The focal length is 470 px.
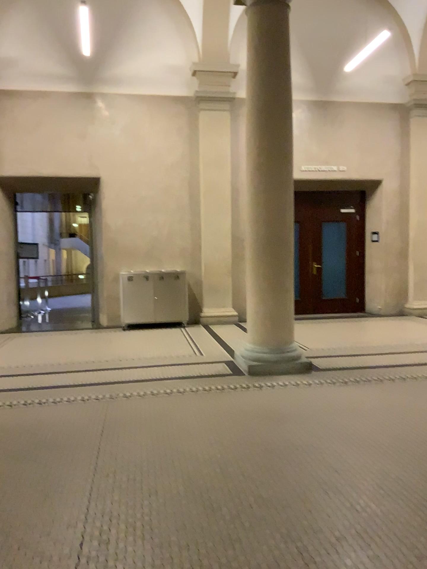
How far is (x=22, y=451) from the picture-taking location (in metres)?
3.17

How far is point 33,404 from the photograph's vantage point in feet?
13.8

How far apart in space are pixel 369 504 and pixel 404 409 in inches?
66.1

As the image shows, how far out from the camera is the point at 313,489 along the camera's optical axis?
8.53 ft

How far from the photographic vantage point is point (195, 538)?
2176 millimetres

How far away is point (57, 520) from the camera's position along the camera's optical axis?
233cm

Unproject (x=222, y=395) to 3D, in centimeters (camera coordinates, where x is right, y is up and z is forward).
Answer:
(9, -108, 437)

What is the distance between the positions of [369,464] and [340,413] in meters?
0.92

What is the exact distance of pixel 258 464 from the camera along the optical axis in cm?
291

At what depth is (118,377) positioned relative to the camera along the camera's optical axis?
498 cm

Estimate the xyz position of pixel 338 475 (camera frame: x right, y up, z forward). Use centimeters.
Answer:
(73, -115, 276)

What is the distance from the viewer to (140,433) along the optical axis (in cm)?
344

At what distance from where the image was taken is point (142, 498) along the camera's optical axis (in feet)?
8.31

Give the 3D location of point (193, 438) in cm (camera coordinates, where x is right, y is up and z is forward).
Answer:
(-13, -113, 335)

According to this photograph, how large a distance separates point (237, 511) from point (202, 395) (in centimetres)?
200
